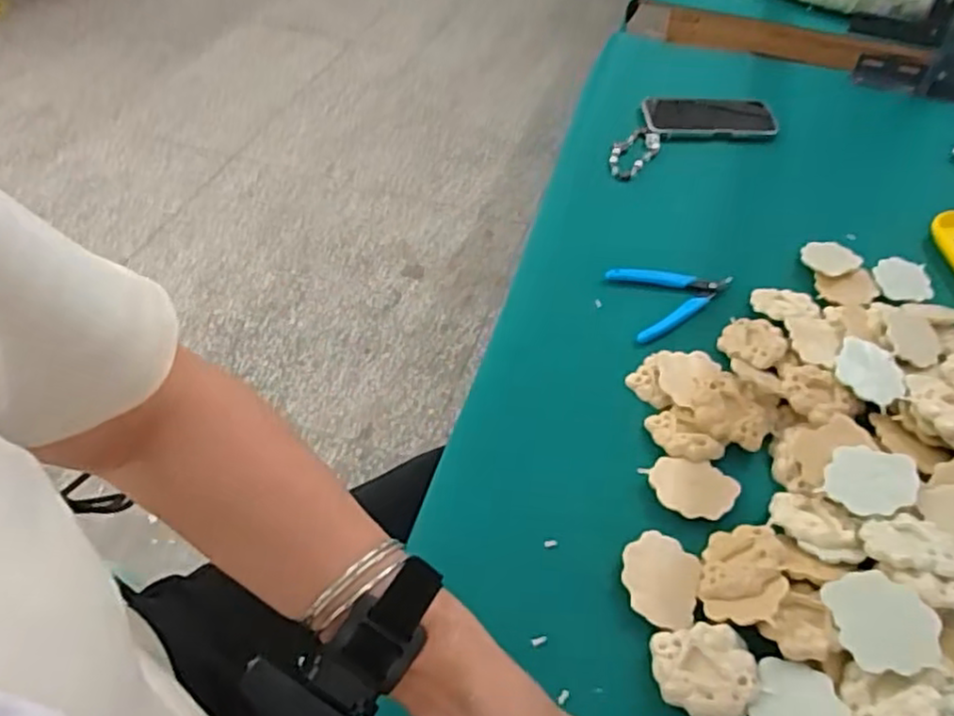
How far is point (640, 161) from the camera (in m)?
0.84
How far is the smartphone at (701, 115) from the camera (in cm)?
90.3
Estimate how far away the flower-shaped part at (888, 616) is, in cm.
43.0
